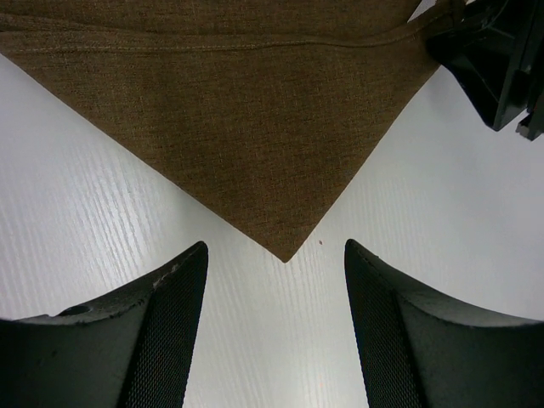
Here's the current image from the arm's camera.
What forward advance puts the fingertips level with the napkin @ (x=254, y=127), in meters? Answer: 0.102
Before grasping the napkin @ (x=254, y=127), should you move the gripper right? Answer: no
